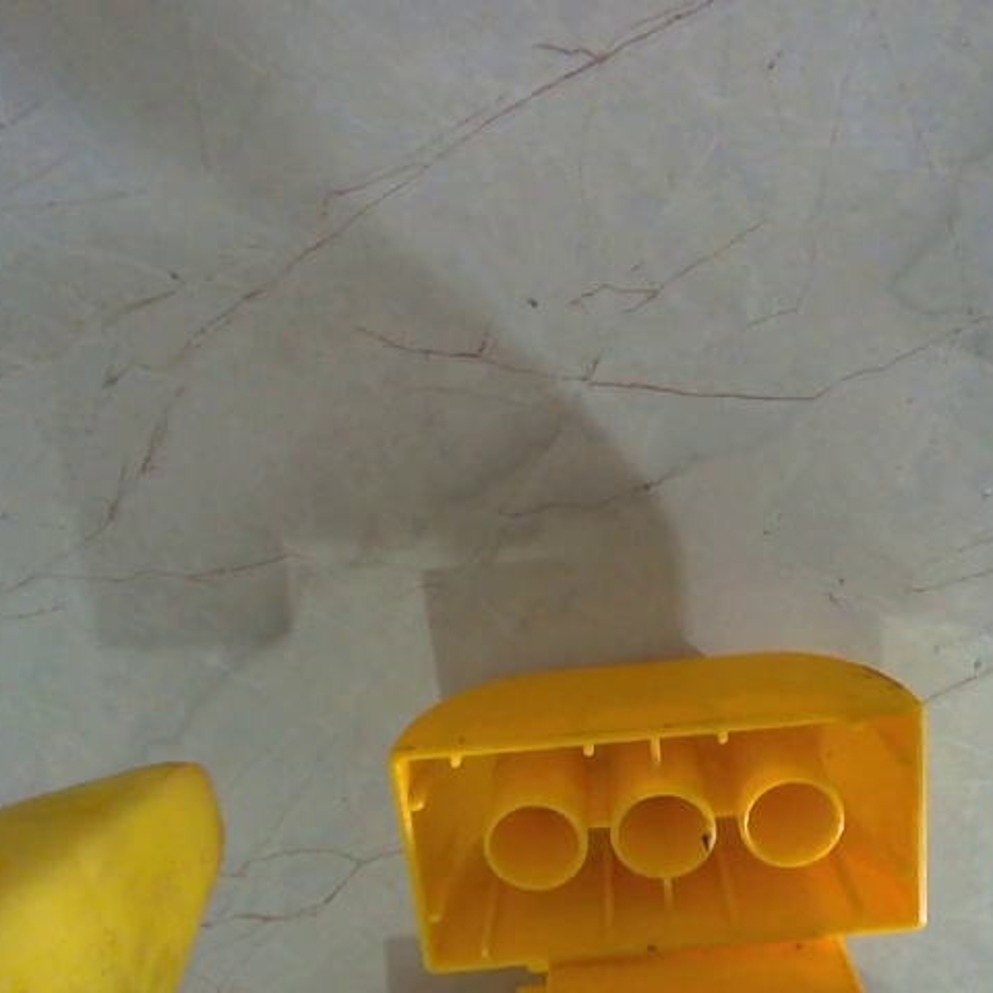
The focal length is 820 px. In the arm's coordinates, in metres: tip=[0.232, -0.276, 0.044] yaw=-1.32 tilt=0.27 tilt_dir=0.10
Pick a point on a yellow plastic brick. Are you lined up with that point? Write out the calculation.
Yellow plastic brick: pixel (727, 805)
Where the gripper would land: (606, 772)
Gap right in the image ≈ 0.015 m
Gap up in the image ≈ -0.005 m
Image right, in the arm's axes = (cos(yaw), sin(yaw)) = (cos(-1.32), sin(-1.32)) = (0.248, -0.969)
Image up, in the arm's axes = (-sin(yaw), cos(yaw)) = (0.969, 0.248)
Move = gap right * image right + gap up * image up = 0.015 * (0.248, -0.969) + (-0.005) * (0.969, 0.248) = (-0.001, -0.016) m
Goal = tip + move = (0.232, -0.276) + (-0.001, -0.016) = (0.231, -0.292) m
Length of the move = sqrt((-0.001)^2 + (-0.016)^2) = 0.016 m
Lined up (within 0.02 m)? 0.016 < 0.02, so yes
